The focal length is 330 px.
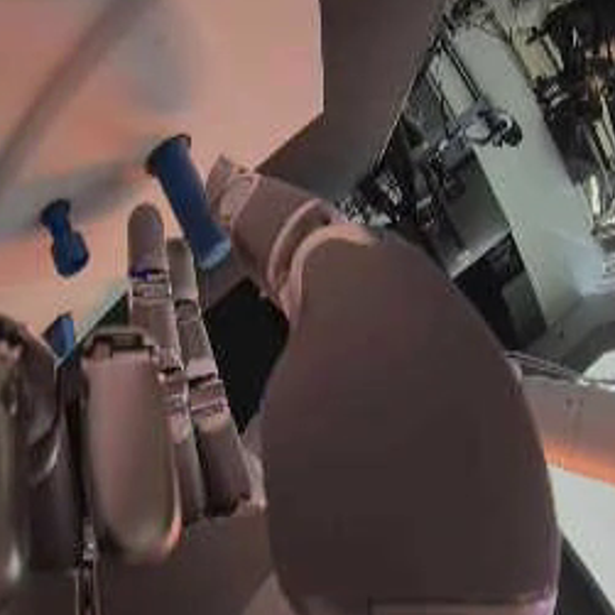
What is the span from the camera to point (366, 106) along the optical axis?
270 mm

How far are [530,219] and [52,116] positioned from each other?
3112 mm

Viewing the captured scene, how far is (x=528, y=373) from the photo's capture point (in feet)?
1.370

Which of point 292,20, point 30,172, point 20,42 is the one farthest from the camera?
point 292,20

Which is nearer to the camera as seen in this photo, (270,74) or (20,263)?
(20,263)

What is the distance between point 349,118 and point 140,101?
0.714 feet

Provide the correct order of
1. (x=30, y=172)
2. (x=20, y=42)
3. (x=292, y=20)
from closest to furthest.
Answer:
(x=20, y=42) → (x=30, y=172) → (x=292, y=20)

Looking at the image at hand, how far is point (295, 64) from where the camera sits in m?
0.141

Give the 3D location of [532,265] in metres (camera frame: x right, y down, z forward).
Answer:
(1.991, -0.300, 2.564)

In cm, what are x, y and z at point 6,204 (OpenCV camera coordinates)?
(-9.2, -2.7, 7.3)

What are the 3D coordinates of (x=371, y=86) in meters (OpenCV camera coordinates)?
(0.053, -0.138, 0.239)

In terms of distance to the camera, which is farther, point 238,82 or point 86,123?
point 238,82

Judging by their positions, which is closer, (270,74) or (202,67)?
(202,67)

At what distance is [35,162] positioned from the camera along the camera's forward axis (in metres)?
0.072

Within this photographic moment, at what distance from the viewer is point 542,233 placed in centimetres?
244.0

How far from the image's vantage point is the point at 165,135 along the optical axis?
11.3 cm

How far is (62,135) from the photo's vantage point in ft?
0.239

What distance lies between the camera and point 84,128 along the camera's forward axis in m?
0.078

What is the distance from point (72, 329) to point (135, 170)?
0.346 feet

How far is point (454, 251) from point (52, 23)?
1.419 meters

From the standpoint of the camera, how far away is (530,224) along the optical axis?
2.439 meters

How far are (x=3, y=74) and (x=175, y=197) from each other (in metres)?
0.071

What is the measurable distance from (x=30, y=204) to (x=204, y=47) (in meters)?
0.072
